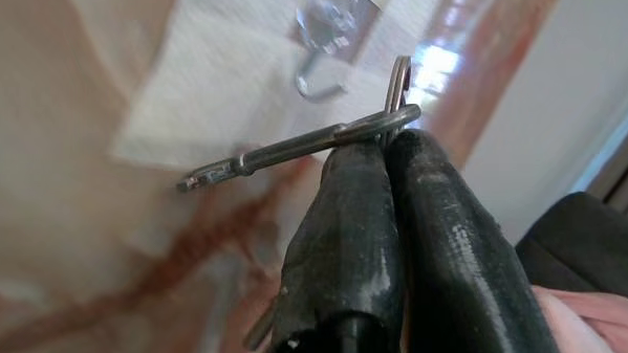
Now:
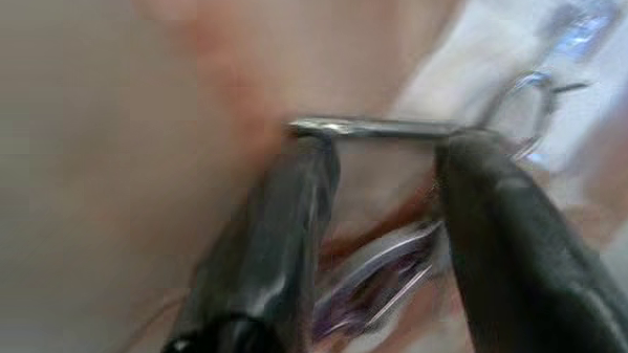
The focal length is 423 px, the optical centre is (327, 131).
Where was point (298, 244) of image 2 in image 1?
on the gripper
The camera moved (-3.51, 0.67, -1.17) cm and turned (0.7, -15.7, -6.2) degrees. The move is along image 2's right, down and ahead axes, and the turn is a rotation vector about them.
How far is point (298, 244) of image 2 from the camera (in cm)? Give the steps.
In image 1: it moves with the camera, so can't triangulate
Depth by eye ≈ 6.2 cm
